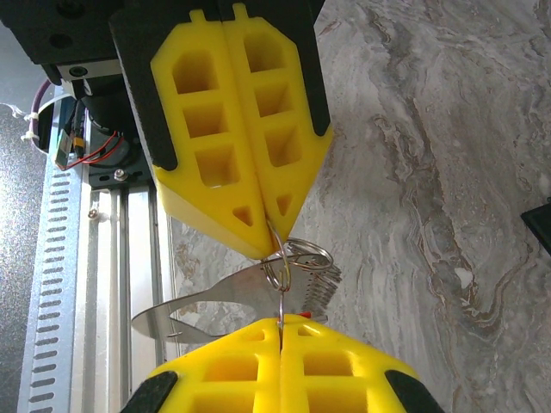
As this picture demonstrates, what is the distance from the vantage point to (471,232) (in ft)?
1.222

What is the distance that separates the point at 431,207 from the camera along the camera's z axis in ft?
1.261

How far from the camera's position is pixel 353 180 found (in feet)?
1.291

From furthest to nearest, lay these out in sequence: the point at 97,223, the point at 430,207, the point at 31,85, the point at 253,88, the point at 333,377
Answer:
the point at 31,85 > the point at 430,207 > the point at 97,223 > the point at 253,88 > the point at 333,377

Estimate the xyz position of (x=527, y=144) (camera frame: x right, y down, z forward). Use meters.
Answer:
(0.330, -0.082, 0.439)

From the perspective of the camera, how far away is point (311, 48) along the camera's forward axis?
92mm

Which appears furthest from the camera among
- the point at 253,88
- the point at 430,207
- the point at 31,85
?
the point at 31,85

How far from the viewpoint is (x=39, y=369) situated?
11.18 inches

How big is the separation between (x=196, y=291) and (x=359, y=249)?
17.1cm

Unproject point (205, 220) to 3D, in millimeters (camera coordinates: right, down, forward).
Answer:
(-19, 4, 91)

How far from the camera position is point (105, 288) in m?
0.318

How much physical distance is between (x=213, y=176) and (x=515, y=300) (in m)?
0.373

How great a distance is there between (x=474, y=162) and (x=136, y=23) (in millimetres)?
443

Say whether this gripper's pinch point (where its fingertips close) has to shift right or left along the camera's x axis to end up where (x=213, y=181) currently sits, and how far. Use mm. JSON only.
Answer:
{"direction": "left", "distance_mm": 19}

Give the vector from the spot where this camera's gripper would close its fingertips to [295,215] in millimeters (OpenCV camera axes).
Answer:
(4, -33, 3)

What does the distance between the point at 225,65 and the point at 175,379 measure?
7.2cm

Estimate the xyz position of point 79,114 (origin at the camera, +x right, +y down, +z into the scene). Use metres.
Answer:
(-0.244, -0.114, 0.413)

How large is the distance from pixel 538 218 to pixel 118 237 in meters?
0.458

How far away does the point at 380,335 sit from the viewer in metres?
0.315

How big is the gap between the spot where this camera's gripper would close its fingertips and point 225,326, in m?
0.234

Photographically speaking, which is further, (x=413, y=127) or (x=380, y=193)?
(x=413, y=127)

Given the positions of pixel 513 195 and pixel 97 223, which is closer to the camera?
pixel 97 223

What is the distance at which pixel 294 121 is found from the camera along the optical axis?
3.62 inches

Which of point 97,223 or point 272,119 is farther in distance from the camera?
point 97,223

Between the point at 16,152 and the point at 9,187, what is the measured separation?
45 mm

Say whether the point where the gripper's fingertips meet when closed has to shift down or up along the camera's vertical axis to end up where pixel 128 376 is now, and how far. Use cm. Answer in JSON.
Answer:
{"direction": "down", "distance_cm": 11.0}

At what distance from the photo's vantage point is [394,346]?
1.024 feet
